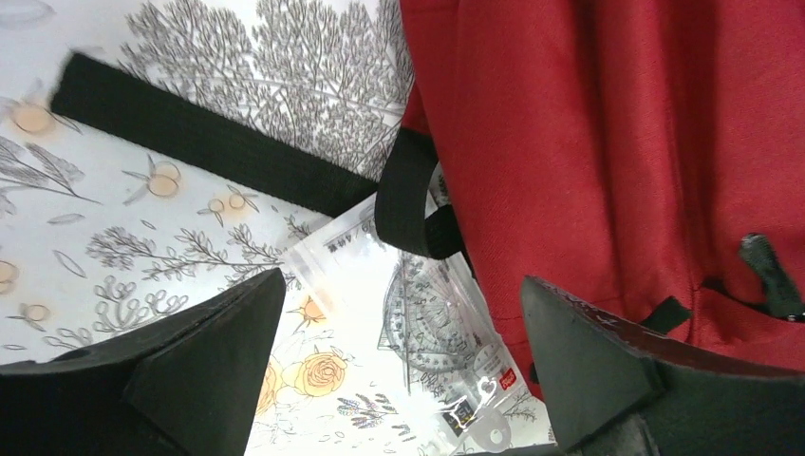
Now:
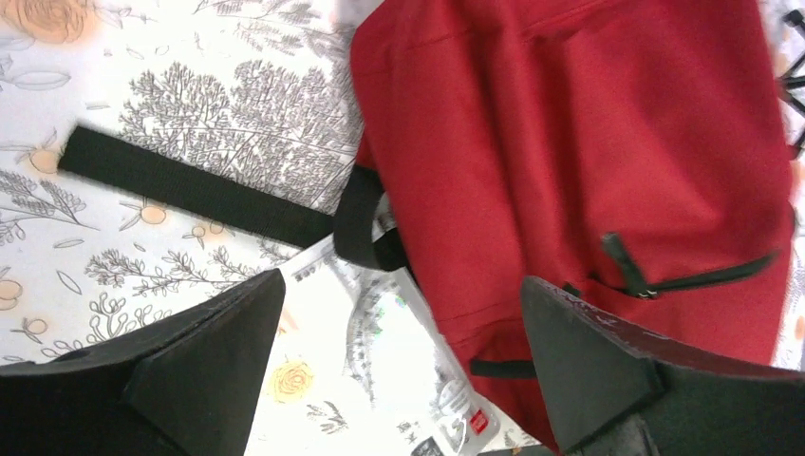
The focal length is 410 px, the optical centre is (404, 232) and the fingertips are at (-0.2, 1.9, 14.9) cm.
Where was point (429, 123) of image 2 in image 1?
[501, 81]
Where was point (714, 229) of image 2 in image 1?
out of view
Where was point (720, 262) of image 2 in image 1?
out of view
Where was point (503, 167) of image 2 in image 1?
[600, 138]
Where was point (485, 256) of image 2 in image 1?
[562, 250]
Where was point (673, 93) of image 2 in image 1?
out of view
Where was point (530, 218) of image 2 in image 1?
[630, 207]
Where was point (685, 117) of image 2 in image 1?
out of view
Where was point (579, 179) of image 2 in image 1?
[713, 156]
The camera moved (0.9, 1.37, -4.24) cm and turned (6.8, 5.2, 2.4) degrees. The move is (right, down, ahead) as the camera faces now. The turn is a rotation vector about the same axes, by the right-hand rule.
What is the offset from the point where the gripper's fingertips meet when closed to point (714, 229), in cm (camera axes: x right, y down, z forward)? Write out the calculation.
Match in image 1: out of view, so can't triangulate
Estimated depth ~ 21.8 cm
Right of the camera ~ 16.7 cm
Down from the camera ~ -0.2 cm
From the fingertips = (right, down, depth) - fingertips = (16.7, -0.2, 21.8) - (-0.2, 1.9, 14.9) = (16.9, -2.1, 6.9) cm
If I closed now, would that point be between the fingertips? no
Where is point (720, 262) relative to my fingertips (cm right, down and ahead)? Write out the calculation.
Match in image 1: out of view, so can't triangulate
Estimated depth ~ 21.1 cm
Right of the camera ~ 16.6 cm
Down from the camera ~ 1.6 cm
From the fingertips = (right, down, depth) - fingertips = (16.6, 1.6, 21.1) - (-0.2, 1.9, 14.9) = (16.8, -0.3, 6.2) cm
If I closed now, would that point be between the fingertips? no
